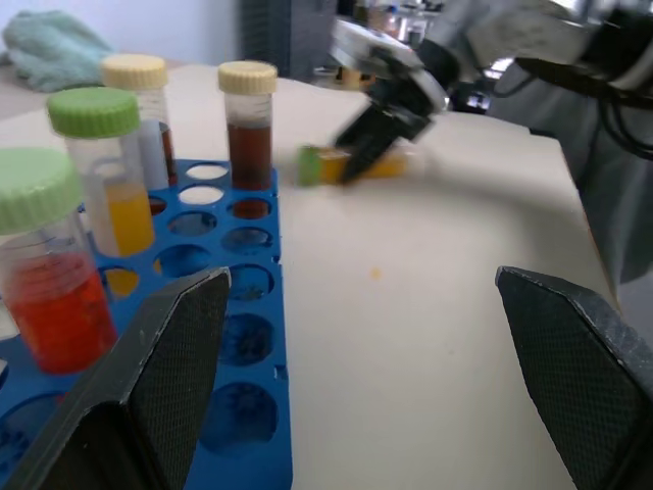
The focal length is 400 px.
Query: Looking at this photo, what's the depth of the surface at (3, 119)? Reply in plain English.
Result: Measured from the camera, the surface at (3, 119) is 44.7 cm away.
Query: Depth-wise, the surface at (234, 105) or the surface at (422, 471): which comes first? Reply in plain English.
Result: Of the surface at (234, 105) and the surface at (422, 471), the shallower in depth is the surface at (422, 471).
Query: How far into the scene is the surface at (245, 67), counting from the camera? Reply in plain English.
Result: From where the picture was taken, the surface at (245, 67) is about 24.0 cm away.
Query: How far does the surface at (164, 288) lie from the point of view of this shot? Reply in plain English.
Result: Measured from the camera, the surface at (164, 288) is 8.2 cm away.
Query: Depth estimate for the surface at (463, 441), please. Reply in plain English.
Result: The surface at (463, 441) is at a depth of 18.3 cm.
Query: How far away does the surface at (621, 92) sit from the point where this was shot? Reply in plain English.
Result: The camera depth at the surface at (621, 92) is 37.7 cm.
